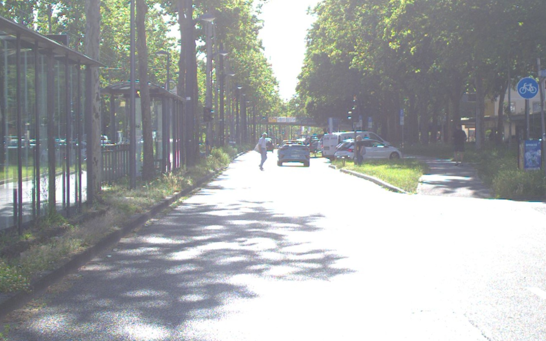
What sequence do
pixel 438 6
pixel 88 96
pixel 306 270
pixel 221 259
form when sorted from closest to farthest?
1. pixel 306 270
2. pixel 221 259
3. pixel 88 96
4. pixel 438 6

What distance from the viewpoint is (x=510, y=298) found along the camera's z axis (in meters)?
13.5

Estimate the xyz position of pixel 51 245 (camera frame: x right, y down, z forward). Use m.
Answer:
(-2.53, 0.85, 16.52)

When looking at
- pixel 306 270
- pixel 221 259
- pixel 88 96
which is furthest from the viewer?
pixel 88 96

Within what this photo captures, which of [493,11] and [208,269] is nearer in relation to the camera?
[208,269]

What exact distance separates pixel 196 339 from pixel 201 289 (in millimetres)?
3545

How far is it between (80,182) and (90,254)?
4.20 meters

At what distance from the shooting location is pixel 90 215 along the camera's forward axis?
69.9ft

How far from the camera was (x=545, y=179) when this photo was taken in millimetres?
35556

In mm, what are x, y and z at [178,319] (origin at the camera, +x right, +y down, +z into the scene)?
(-784, 1227, 11958)

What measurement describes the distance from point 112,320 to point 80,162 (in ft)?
29.6

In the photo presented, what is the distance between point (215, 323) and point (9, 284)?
2.01m

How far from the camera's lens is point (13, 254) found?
1471cm

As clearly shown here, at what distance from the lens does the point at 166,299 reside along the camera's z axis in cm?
1354

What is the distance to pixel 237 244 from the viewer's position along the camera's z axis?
2026 centimetres

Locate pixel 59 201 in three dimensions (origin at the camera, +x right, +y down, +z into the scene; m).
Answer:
(-2.82, 0.40, 19.03)

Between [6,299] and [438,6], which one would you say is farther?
[438,6]

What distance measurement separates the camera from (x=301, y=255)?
18.2 meters

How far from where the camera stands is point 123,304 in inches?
516

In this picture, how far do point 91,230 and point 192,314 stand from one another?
22.3 ft

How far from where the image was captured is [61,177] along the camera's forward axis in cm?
1907

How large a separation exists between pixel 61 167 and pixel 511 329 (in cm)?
905

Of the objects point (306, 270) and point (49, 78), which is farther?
point (49, 78)
